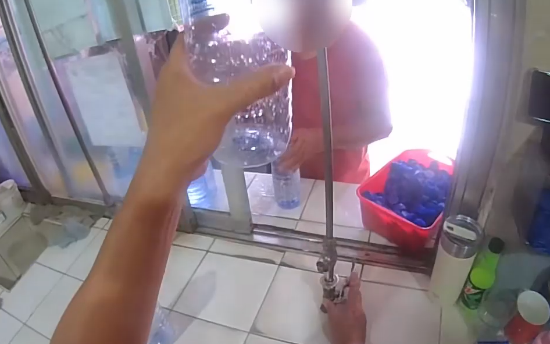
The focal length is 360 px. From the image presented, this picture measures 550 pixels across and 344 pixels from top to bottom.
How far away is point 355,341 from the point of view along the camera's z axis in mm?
602

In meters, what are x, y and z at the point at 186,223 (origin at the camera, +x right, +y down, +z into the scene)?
(-0.252, 0.145, 0.994)

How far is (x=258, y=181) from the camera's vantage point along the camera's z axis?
115.7cm

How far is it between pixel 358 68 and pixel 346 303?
65.9cm

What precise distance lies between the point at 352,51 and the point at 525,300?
78.1 cm

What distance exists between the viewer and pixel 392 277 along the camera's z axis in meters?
0.79

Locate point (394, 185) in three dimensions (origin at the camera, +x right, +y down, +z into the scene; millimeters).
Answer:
(324, 31, 932)

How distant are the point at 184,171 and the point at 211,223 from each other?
76.3 cm

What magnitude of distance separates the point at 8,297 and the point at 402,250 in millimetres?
1137

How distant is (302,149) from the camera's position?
897mm

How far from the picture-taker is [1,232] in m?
1.09

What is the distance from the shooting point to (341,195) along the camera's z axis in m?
1.07

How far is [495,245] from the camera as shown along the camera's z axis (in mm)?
578

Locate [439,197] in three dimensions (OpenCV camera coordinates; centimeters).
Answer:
(43.3, 5.5, 86.6)

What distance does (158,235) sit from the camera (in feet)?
0.83

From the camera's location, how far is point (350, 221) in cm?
94.3
